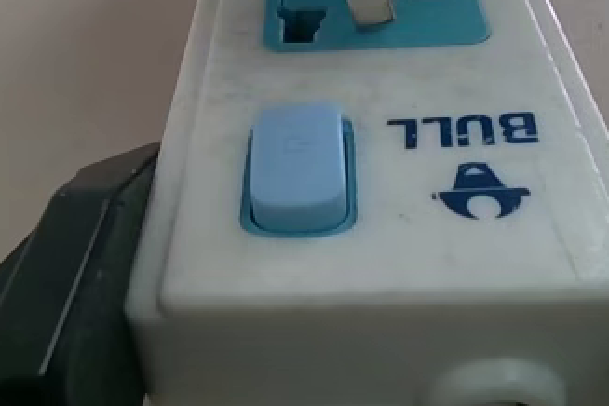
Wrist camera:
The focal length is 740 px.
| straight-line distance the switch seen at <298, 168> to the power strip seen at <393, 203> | 1 cm |
